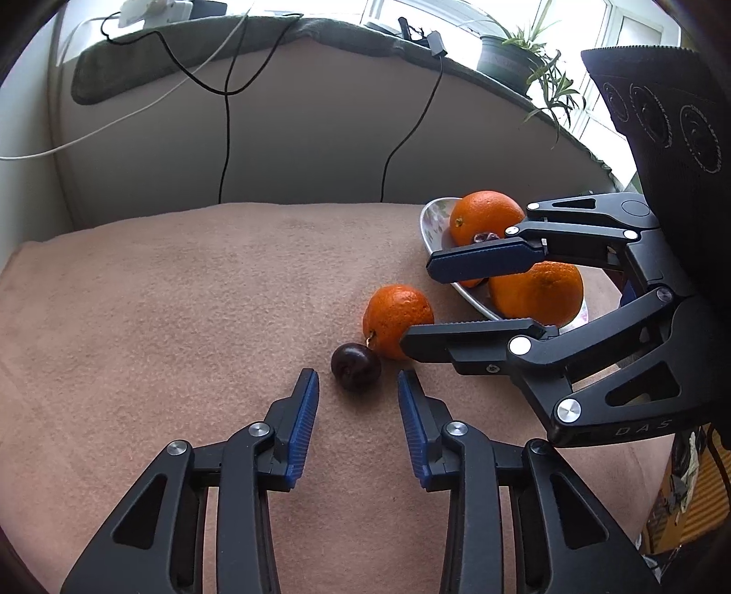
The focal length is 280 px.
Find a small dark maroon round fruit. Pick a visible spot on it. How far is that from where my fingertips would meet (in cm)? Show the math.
Where the fingertips would meet: at (359, 377), depth ≈ 13.1 cm
Small dark maroon round fruit: at (354, 363), depth ≈ 13.3 cm
Ahead = object depth - fingertip depth = 13.3 - 13.1 = 0.2 cm
Right of the fingertips ≈ -0.3 cm
Down from the fingertips ≈ -0.6 cm
Distance = √(ahead² + right² + down²) = √(0.2² + (-0.3)² + (-0.6)²) = 0.7 cm
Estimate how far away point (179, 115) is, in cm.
22.5
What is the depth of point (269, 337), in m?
0.15
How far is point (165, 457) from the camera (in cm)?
5.8
